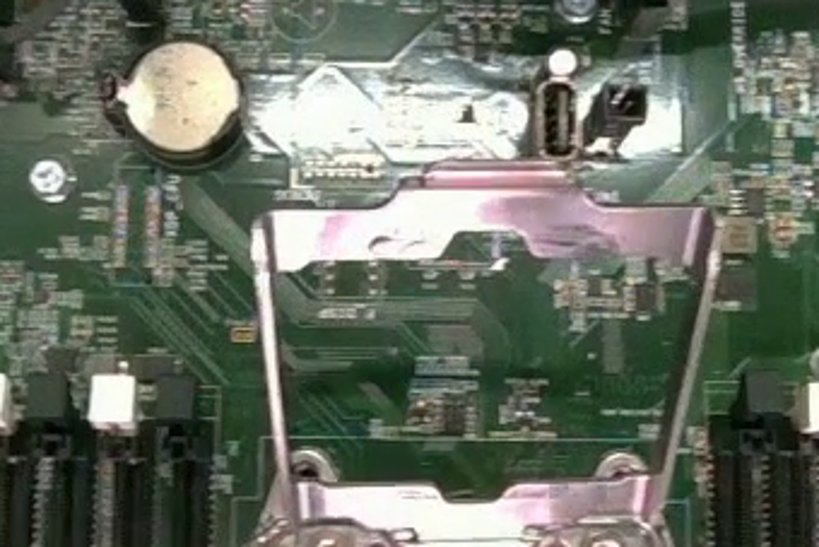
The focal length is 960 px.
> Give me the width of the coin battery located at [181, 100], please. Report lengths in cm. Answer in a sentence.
A grasp on the coin battery located at [181, 100] requires a jaw opening of about 2.1 centimeters.
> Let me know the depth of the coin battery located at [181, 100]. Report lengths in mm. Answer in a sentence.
The coin battery located at [181, 100] appears at a camera distance of 167 millimeters.
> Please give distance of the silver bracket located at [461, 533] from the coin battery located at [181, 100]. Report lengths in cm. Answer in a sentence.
The actual distance between the silver bracket located at [461, 533] and the coin battery located at [181, 100] is close to 8.9 centimeters.
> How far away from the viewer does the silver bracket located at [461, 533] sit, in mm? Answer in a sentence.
The estimated depth of the silver bracket located at [461, 533] from the camera is 164 millimeters.
